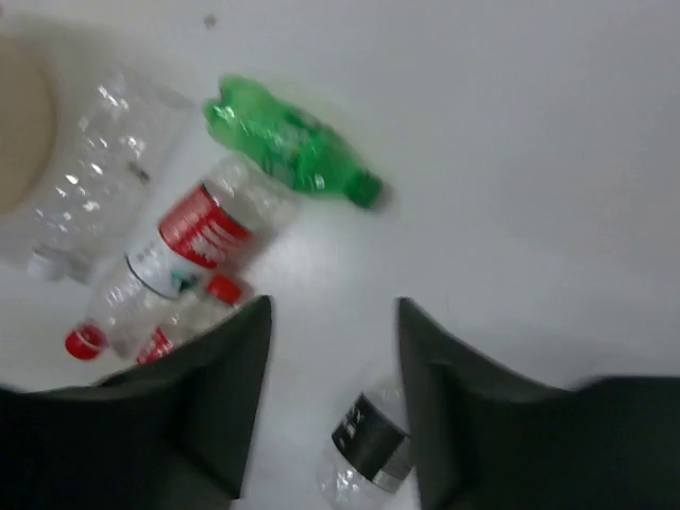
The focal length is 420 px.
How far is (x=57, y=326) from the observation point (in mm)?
411

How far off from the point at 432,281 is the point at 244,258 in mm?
171

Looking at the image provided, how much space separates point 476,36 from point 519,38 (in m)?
0.036

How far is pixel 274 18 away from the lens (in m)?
0.400

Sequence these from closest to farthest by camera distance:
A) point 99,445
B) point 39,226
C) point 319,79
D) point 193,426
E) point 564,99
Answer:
point 99,445 < point 193,426 < point 564,99 < point 319,79 < point 39,226

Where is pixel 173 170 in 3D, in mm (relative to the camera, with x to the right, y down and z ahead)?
(-171, -79, 405)

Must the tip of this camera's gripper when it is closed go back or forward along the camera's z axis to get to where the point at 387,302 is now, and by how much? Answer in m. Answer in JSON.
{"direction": "forward", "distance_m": 0.213}

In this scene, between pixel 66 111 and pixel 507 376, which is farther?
pixel 66 111

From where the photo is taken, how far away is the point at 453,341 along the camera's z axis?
102 millimetres

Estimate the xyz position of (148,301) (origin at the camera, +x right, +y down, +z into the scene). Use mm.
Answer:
(-166, 41, 342)

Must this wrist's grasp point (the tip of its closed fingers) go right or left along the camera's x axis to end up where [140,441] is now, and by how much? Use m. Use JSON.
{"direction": "left", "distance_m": 0.022}

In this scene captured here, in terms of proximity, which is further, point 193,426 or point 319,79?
point 319,79

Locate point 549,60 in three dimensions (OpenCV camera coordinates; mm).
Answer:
(172, -165, 355)

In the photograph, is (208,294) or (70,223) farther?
(70,223)

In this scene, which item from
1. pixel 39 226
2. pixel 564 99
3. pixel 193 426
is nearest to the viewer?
pixel 193 426

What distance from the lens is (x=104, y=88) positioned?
0.425 meters

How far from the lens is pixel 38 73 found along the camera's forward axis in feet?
1.432

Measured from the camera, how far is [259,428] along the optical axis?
37.0cm

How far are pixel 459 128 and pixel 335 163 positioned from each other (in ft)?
0.382

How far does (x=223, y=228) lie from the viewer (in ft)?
1.095

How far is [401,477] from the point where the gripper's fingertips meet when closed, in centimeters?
21.2

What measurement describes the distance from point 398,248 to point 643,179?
0.675 ft

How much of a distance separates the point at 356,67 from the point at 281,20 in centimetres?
9.1

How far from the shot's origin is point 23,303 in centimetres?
41.9

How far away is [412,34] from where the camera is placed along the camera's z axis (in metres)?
0.377

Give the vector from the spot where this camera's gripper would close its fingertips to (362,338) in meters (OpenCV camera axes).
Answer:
(0.017, 0.056, 0.213)

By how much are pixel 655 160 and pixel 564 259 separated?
0.108 m
